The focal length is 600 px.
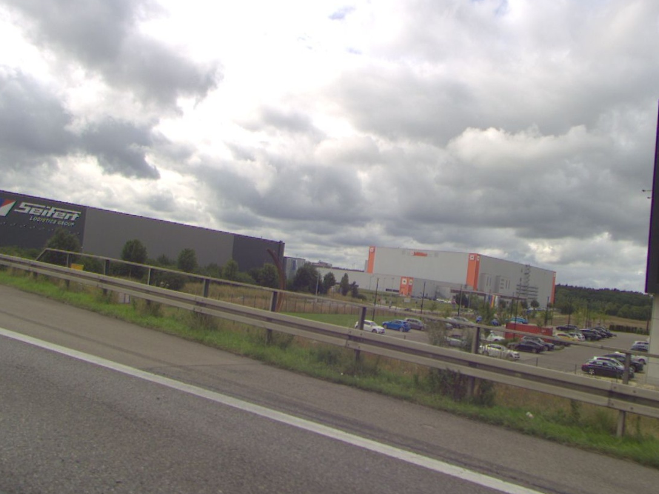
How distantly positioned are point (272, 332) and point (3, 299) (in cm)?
686

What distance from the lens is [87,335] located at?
9810mm

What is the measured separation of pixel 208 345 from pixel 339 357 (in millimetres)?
2512

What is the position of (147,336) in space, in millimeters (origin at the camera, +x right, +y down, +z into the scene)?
(-3260, 1547, 10754)

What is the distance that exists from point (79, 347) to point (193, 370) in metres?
1.89

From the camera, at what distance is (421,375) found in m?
9.16

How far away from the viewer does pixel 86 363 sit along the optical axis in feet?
24.5

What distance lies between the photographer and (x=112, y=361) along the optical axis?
7.84 m

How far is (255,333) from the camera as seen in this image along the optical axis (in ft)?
36.8

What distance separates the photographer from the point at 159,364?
811 centimetres

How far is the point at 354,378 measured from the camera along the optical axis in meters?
8.91

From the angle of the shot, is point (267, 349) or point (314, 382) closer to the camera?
point (314, 382)

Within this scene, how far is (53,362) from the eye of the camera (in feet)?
24.1

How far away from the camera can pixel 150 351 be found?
903 cm

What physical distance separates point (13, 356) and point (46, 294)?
896cm

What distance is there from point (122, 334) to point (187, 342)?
113cm

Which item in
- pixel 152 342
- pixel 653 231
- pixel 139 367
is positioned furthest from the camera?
pixel 653 231

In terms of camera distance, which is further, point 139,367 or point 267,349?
point 267,349

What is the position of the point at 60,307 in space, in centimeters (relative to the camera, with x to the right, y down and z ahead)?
(-597, 131, 1346)

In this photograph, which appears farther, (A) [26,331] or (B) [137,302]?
(B) [137,302]

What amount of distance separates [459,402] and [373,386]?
4.16 feet

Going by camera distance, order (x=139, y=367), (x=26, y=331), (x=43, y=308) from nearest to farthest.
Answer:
1. (x=139, y=367)
2. (x=26, y=331)
3. (x=43, y=308)

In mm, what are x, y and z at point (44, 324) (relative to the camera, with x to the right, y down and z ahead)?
(-4930, 1298, 10458)
